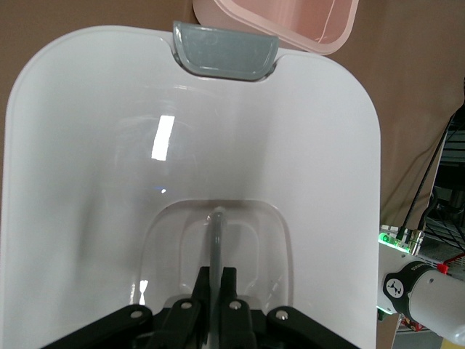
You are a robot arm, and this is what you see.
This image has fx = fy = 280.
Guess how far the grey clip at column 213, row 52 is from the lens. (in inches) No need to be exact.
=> 6 inches
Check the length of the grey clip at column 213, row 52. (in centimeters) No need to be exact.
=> 6 centimeters
